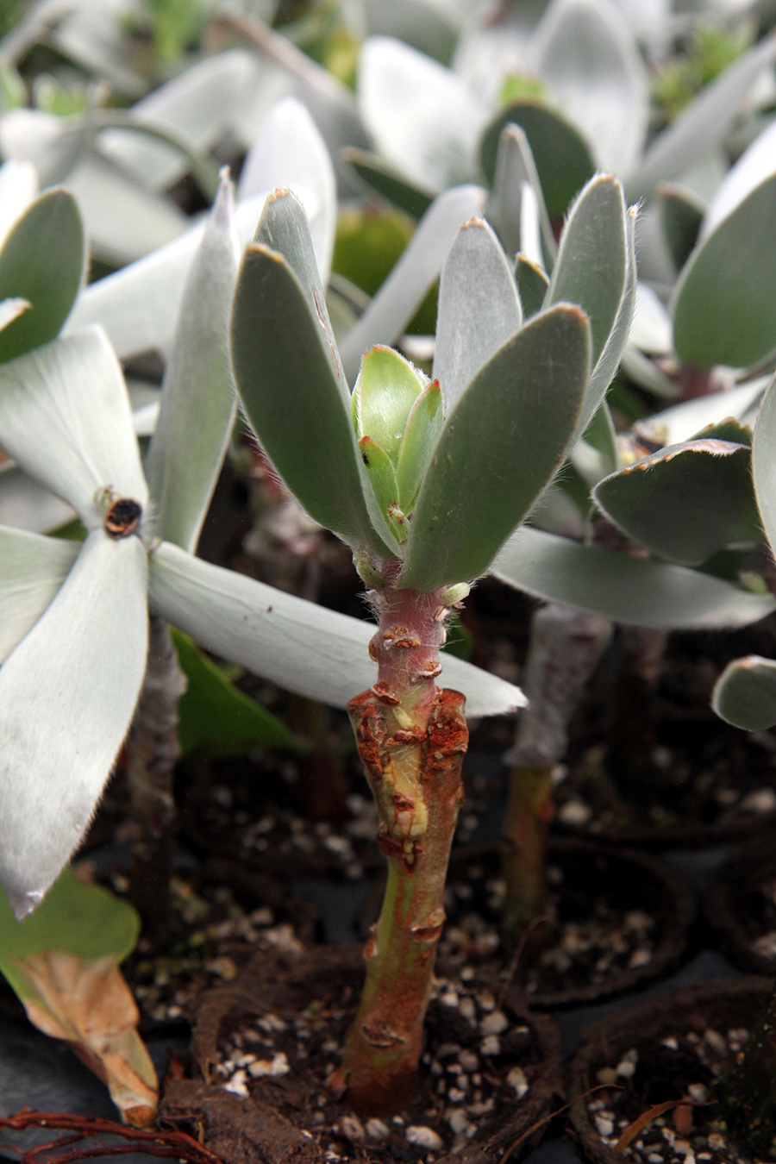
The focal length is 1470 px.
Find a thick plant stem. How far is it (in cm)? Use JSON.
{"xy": [407, 840], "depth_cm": 23.0}
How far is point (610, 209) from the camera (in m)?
0.212
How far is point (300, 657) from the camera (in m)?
0.243
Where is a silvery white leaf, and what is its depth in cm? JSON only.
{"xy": [198, 384], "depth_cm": 25.9}
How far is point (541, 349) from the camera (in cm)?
19.7
